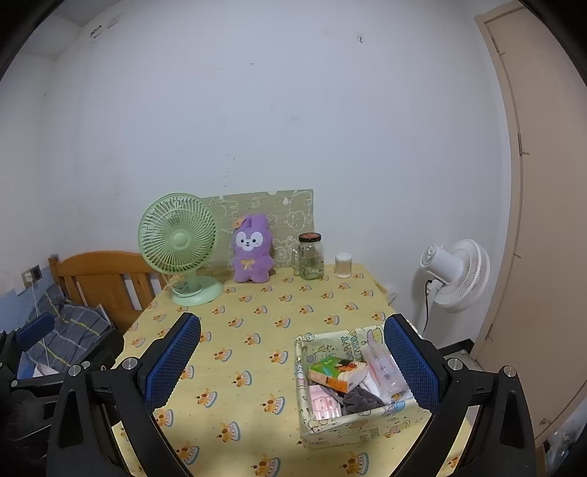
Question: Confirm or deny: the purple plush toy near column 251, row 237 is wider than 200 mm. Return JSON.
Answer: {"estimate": false}

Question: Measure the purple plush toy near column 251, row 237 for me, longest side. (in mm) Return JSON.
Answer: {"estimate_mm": 220}

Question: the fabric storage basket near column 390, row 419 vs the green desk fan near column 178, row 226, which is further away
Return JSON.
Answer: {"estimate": "green desk fan"}

